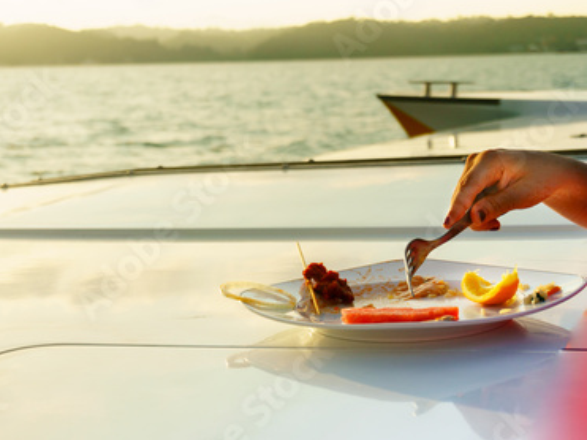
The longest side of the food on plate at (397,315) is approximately 0.10 meters.
